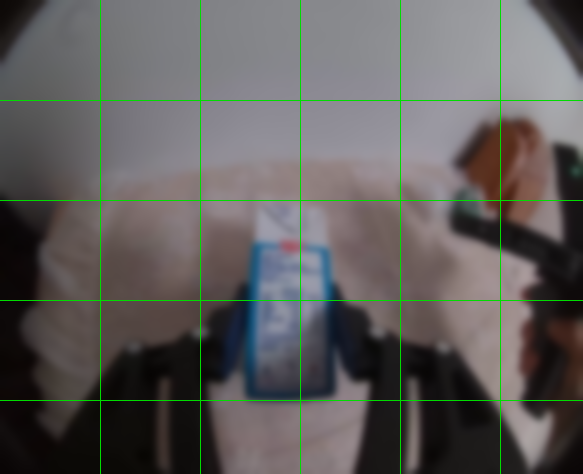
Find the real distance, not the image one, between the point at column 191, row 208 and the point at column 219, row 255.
roughly 62 mm
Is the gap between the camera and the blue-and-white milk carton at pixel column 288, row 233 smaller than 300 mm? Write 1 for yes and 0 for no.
1
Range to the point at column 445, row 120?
Approximately 275 mm.
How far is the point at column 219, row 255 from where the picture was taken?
Depth: 189 mm.
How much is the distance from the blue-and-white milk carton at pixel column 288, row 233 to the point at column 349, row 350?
About 70 mm, straight-line.
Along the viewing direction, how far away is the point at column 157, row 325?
That's 145 mm.
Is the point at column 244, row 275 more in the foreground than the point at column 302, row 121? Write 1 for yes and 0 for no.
1
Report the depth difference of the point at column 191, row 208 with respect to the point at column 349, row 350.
Roughly 138 mm.
